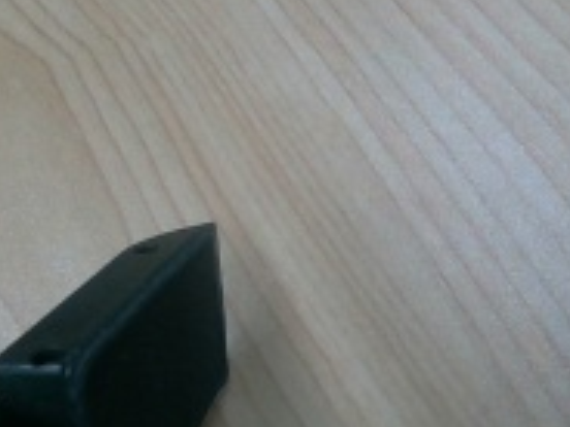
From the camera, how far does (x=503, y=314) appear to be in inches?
4.14

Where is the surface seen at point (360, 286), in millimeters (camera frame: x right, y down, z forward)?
(13, 12, 112)

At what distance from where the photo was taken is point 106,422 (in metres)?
0.07

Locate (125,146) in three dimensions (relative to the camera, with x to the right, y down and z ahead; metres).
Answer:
(-0.028, -0.012, 0.133)

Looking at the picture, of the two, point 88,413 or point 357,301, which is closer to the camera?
point 88,413

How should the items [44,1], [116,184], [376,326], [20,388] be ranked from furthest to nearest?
1. [44,1]
2. [116,184]
3. [376,326]
4. [20,388]

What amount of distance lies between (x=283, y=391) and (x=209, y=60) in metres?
0.07

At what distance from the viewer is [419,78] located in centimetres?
13.1

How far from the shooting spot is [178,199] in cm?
12.6

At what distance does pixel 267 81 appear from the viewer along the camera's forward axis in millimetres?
136

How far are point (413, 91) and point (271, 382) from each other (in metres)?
0.06

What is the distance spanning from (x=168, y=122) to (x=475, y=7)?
6.6 centimetres

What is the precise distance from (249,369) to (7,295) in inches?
1.70

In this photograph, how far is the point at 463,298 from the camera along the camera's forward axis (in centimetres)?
10.8

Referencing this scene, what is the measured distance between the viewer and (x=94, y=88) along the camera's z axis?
141mm

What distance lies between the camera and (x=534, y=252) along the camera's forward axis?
0.358 ft

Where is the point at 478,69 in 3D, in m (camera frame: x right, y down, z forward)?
(0.038, -0.029, 0.129)

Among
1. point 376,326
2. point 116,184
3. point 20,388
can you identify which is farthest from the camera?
point 116,184

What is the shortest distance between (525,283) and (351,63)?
5.6 centimetres

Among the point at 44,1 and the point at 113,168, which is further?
the point at 44,1

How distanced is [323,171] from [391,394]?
0.04m

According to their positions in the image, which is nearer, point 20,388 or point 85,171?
point 20,388

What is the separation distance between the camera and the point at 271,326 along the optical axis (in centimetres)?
11.1
